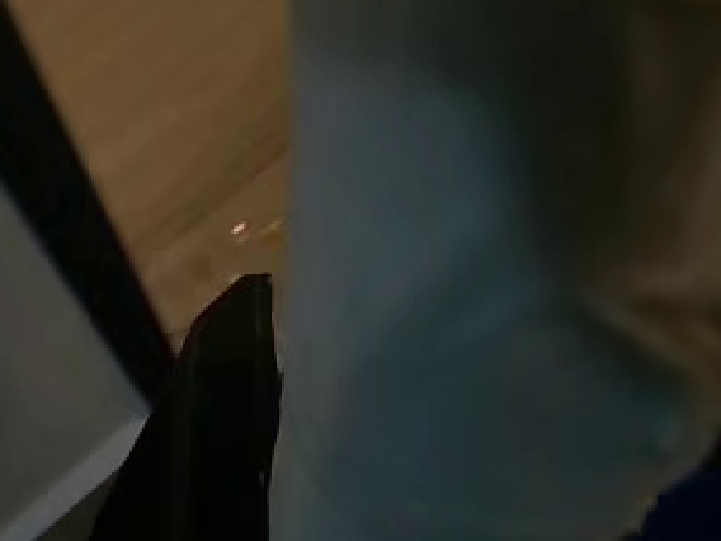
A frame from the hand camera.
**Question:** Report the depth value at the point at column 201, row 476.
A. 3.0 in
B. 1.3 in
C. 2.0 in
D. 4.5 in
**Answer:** A

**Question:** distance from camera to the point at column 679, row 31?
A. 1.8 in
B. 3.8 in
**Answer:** A

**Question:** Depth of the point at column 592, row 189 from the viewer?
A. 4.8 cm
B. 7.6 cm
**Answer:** A

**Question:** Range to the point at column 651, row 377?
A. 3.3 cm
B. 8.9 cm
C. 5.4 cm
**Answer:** C

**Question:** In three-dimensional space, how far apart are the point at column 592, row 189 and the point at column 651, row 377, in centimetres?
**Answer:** 1.2 cm

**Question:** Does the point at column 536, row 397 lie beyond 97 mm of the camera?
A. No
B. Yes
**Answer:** A

